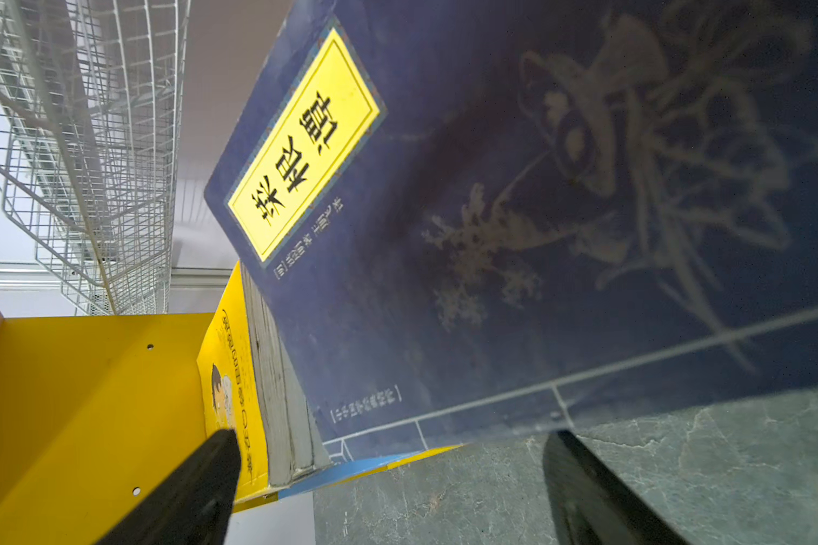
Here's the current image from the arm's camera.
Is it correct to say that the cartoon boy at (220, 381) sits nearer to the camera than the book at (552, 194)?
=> no
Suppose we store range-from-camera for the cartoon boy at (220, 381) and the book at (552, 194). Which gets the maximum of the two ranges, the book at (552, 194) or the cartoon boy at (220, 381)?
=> the cartoon boy
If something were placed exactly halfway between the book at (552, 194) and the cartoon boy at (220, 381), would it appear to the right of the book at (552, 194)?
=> no
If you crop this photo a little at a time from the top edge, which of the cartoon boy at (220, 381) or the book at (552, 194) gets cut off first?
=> the book
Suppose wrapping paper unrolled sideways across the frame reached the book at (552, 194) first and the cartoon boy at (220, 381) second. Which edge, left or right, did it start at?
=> right
